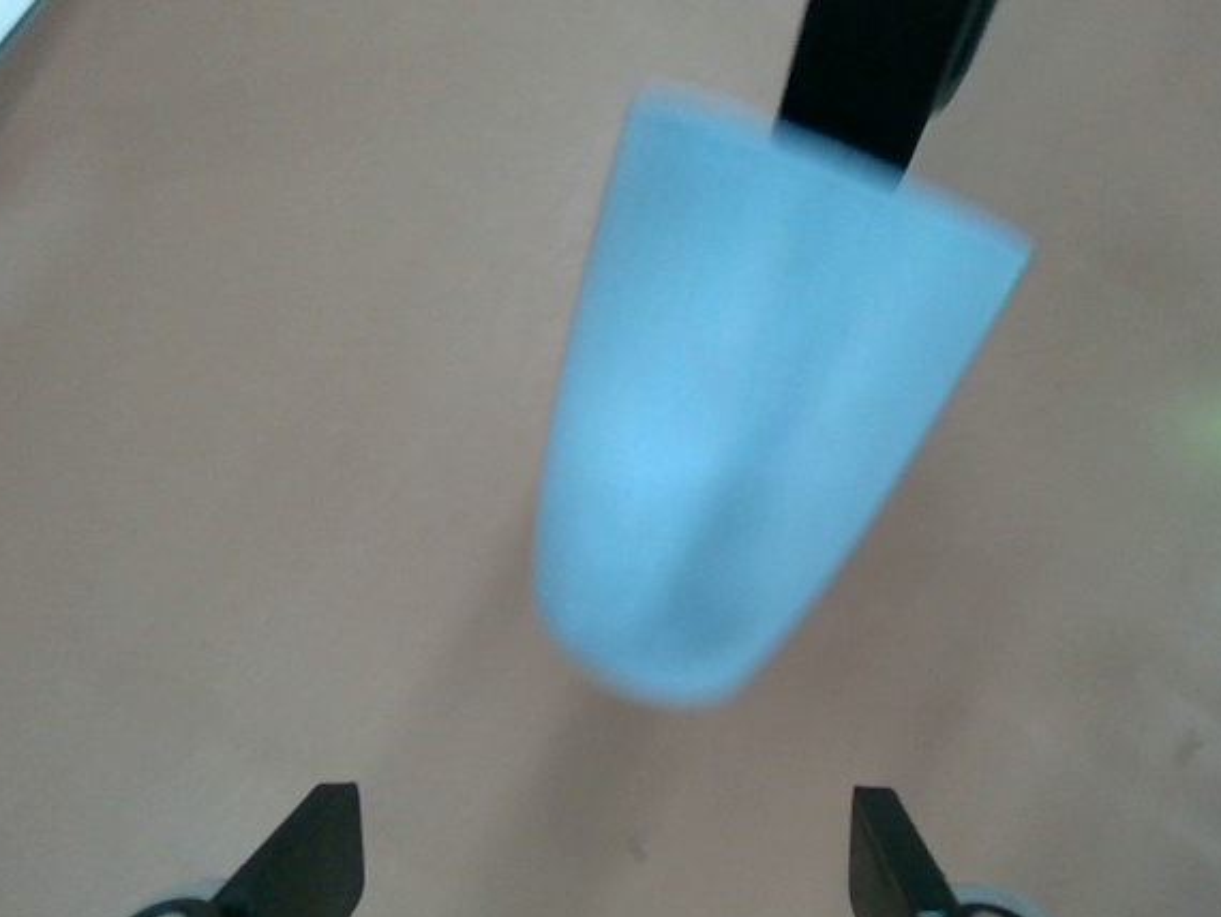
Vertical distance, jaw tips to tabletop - 17.5 in
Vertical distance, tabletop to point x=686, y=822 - 0.0 in
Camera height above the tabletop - 24.1 in
